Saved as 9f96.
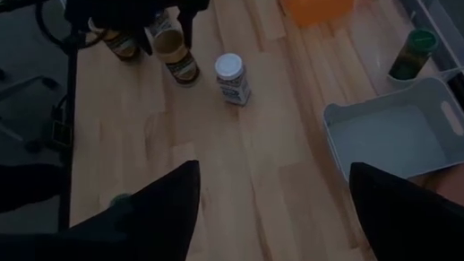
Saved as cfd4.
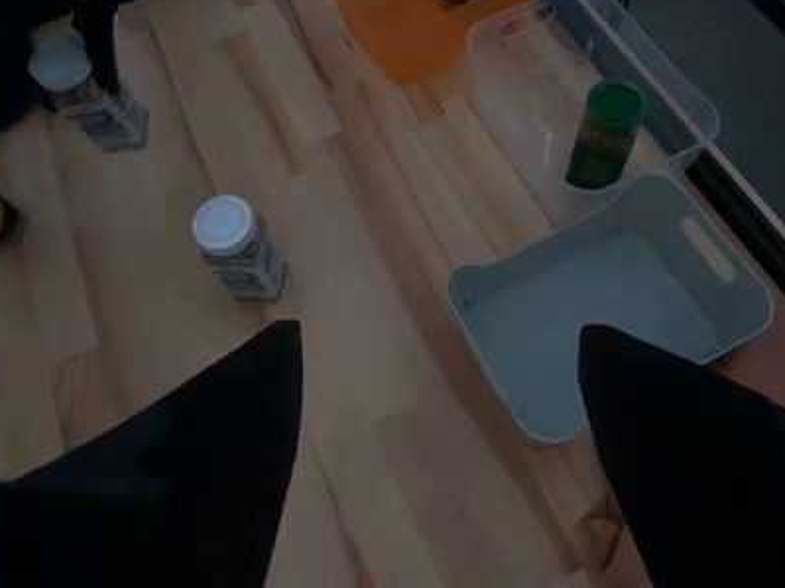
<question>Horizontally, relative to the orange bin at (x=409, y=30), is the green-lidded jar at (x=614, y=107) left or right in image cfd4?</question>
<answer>right</answer>
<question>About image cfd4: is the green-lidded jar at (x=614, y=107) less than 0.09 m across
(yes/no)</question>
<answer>yes</answer>
